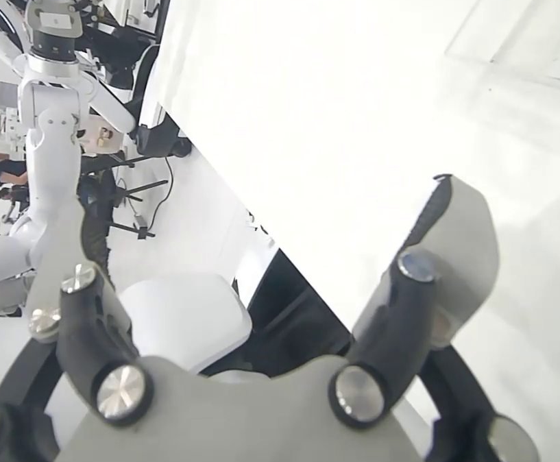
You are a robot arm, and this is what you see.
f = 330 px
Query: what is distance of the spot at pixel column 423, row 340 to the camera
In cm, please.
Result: The depth is 7.6 centimeters.
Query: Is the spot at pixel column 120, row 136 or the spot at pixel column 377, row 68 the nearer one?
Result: Should be the spot at pixel column 377, row 68.
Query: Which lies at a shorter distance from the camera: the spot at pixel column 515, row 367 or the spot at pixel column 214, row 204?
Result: The nearer one is the spot at pixel column 515, row 367.
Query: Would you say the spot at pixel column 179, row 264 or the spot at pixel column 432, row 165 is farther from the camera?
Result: The spot at pixel column 179, row 264 is the farther one.
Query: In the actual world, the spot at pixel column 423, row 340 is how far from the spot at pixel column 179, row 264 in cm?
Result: Approximately 237.3 centimeters.
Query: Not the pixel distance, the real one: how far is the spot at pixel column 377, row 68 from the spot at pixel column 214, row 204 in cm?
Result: Best guess: 168.7 centimeters.
